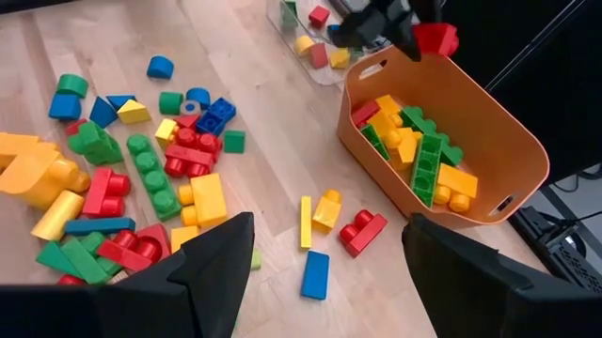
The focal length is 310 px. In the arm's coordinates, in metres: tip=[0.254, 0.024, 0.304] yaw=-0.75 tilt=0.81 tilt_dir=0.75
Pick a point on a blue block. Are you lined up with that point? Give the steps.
Blue block: pixel (314, 287)
Spot straight below the gripper: (290, 291)
Error right in the image: about 0.029 m
Error up in the image: about 0.003 m
Image right, in the arm's axes = (cos(yaw), sin(yaw)) = (cos(-0.75), sin(-0.75)) = (0.732, -0.682)
Image up, in the arm's axes = (-sin(yaw), cos(yaw)) = (0.682, 0.732)
Move = error right * image right + error up * image up = 0.029 * (0.732, -0.682) + 0.003 * (0.682, 0.732) = (0.023, -0.018) m
Target = tip + move = (0.254, 0.024) + (0.023, -0.018) = (0.277, 0.006) m
Distance to move = sqrt(0.023^2 + (-0.018)^2) = 0.029 m
Lined up (within 0.02 m)? 0.029 >= 0.02, so no
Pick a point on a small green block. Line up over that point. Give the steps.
Small green block: pixel (160, 191)
Spot straight below the gripper: (290, 291)
Error right in the image: about -0.176 m
Error up in the image: about 0.117 m
Image right, in the arm's axes = (cos(yaw), sin(yaw)) = (cos(-0.75), sin(-0.75)) = (0.732, -0.682)
Image up, in the arm's axes = (-sin(yaw), cos(yaw)) = (0.682, 0.732)
Move = error right * image right + error up * image up = -0.176 * (0.732, -0.682) + 0.117 * (0.682, 0.732) = (-0.049, 0.206) m
Target = tip + move = (0.254, 0.024) + (-0.049, 0.206) = (0.205, 0.230) m
Distance to move = sqrt((-0.049)^2 + 0.206^2) = 0.212 m
Lined up before moving (within 0.02 m)? 0.212 >= 0.02, so no
